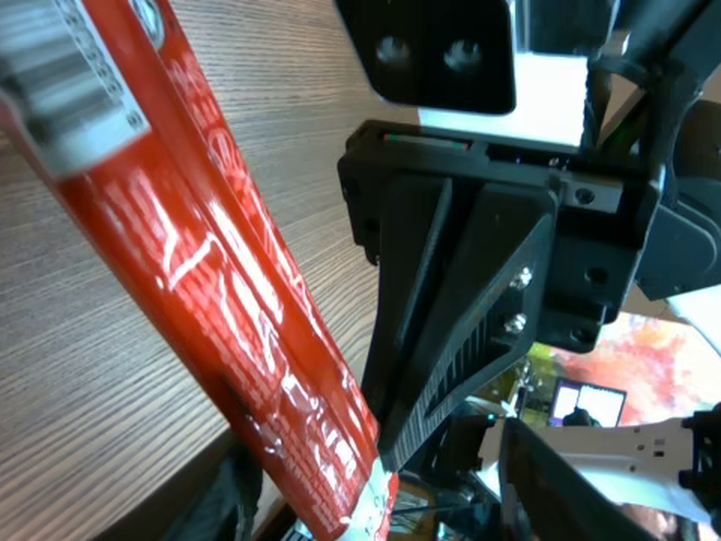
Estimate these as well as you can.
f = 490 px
horizontal and vertical TCP correction for the barcode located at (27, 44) - 34 millimetres left, 71 millimetres up
